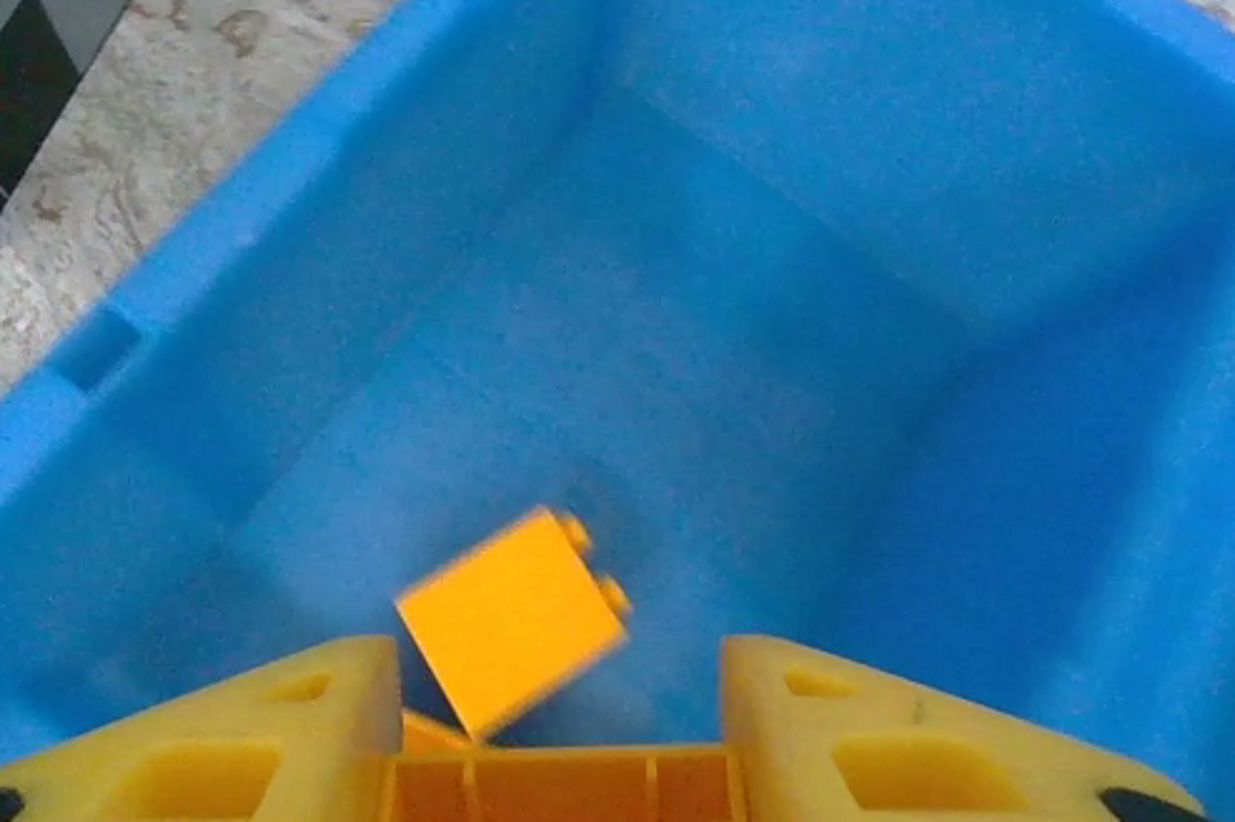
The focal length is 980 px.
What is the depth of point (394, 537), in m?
0.238
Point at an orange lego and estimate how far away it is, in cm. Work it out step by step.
Location: (514, 615)
Endpoints: (434, 671), (589, 573)
Span in the image = √((589 - 434)² + (671 - 573)²) = 183 px
Real span ≈ 3.8 cm
Depth = focal length × real span / span in the image = 980 × 3.8 / 183 = 20.3 cm
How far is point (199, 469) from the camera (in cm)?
18.5
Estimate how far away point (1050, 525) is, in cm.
17.5
